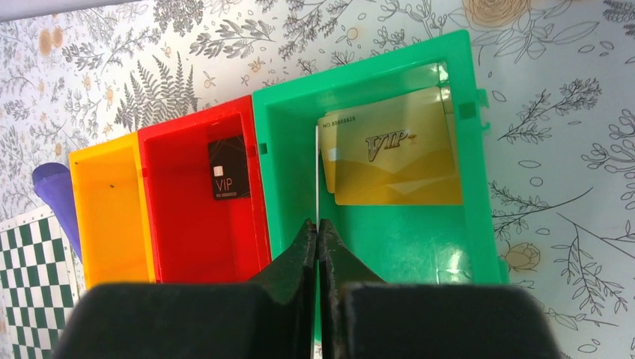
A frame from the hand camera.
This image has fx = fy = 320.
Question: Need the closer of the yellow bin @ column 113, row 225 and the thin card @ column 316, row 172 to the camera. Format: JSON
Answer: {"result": "thin card"}

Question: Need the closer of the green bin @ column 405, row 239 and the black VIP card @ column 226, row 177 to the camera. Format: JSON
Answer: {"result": "green bin"}

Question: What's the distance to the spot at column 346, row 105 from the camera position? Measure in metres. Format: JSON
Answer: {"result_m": 0.210}

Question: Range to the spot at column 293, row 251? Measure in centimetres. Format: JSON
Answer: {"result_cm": 10.0}

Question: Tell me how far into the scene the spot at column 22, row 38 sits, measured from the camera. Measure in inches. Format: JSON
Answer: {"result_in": 20.6}

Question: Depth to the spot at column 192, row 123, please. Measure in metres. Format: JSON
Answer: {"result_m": 0.221}

